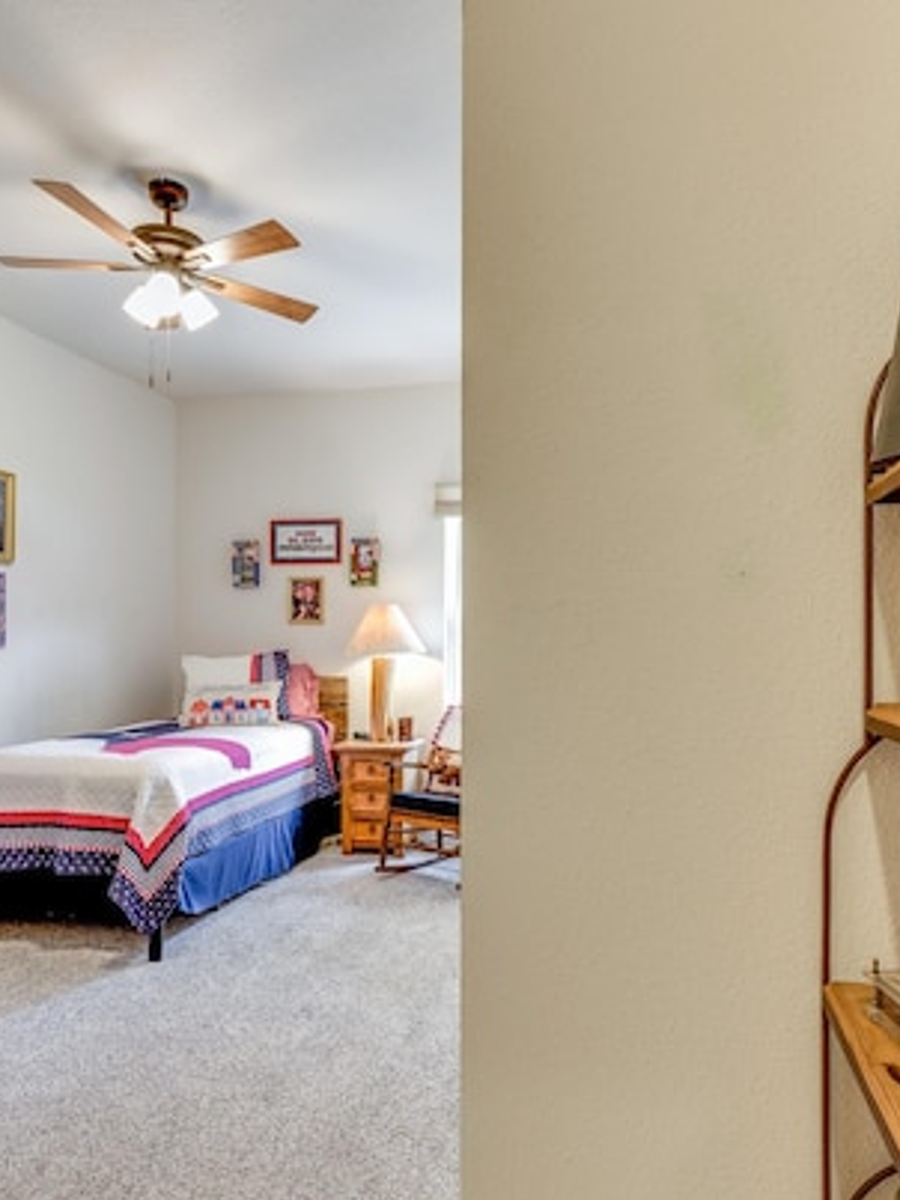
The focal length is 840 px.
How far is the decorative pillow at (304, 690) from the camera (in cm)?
503.3
